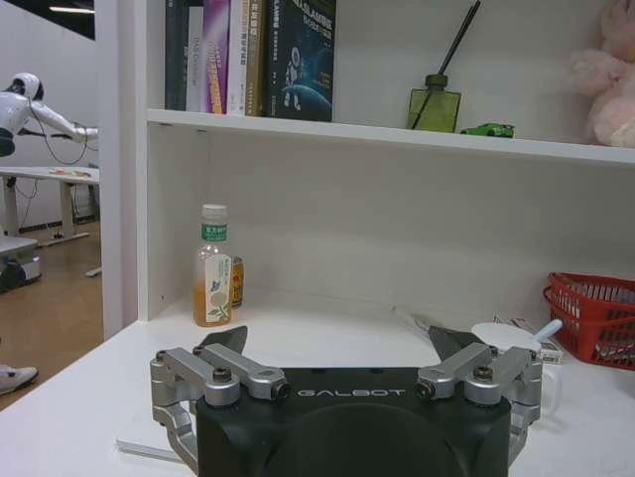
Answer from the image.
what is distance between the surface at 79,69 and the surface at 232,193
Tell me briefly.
About 197.0 inches apart.

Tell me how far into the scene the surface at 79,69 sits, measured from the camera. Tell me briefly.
The camera is 180.9 inches from the surface at 79,69.

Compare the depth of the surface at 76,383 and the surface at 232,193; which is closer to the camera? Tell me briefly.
The surface at 76,383 is closer to the camera.

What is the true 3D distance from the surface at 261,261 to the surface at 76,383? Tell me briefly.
That's roughly 17.6 inches.

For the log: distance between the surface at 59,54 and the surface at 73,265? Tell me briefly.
It's about 104.9 inches.

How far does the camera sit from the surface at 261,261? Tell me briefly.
34.1 inches.

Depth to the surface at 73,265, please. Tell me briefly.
The camera is 128.3 inches from the surface at 73,265.

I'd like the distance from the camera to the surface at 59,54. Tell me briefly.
About 169.8 inches from the camera.

